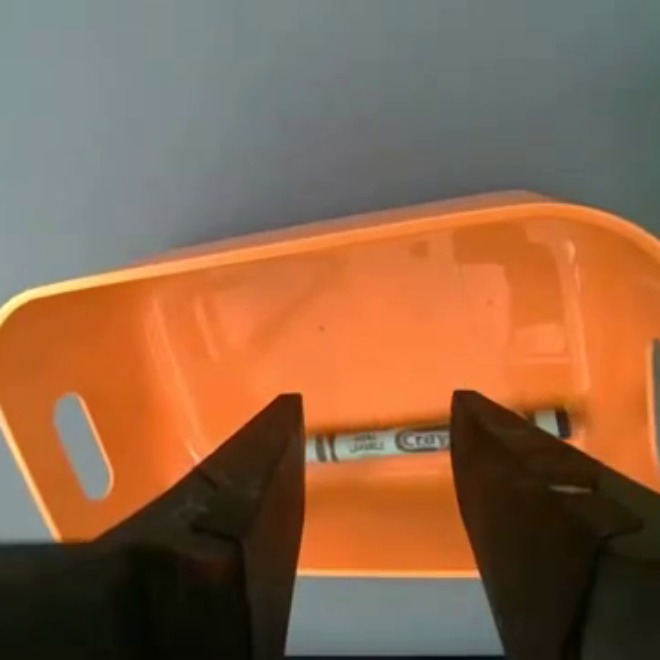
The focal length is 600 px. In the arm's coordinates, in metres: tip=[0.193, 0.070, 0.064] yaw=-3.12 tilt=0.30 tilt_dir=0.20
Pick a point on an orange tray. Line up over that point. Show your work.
Orange tray: at (358, 367)
Where the gripper would land: (429, 302)
Offset right in the picture ≈ -0.019 m
Offset up in the picture ≈ -0.023 m
Picture right, in the arm's axes = (cos(yaw), sin(yaw)) = (cos(-3.12), sin(-3.12)) = (-1.000, -0.022)
Picture up, in the arm's axes = (-sin(yaw), cos(yaw)) = (0.022, -1.000)
Move = offset right · picture right + offset up · picture up = -0.019 · (-1.000, -0.022) + (-0.023) · (0.022, -1.000) = (0.018, 0.023) m
Goal = tip + move = (0.193, 0.070) + (0.018, 0.023) = (0.211, 0.093) m
Length of the move = √(0.018² + 0.023²) = 0.029 m
Already lined up (within 0.02 m)? 0.029 ≥ 0.02, so no
